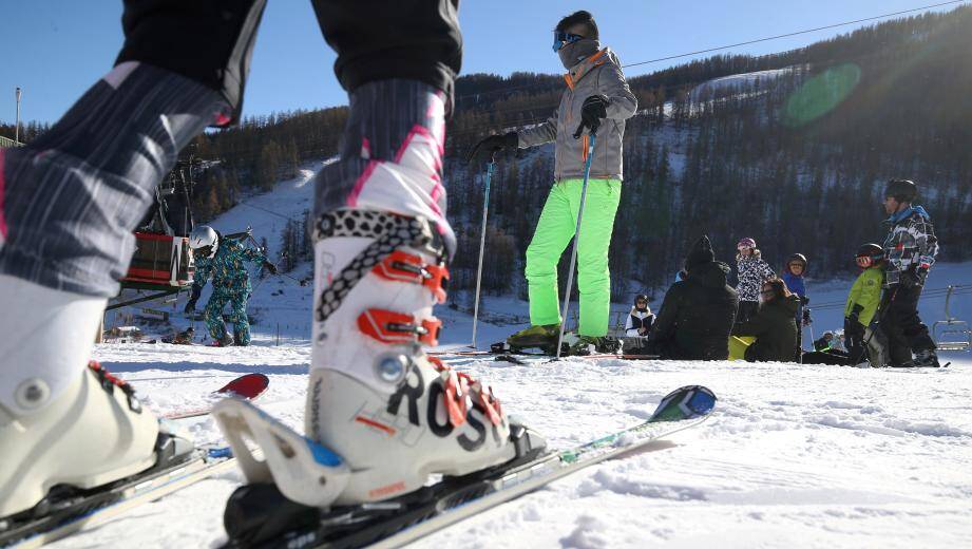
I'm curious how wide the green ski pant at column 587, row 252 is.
I'd say 0.38 meters.

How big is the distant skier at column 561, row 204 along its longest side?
I'd guess 1.57 meters.

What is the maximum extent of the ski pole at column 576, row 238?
It's 1.03 meters long.

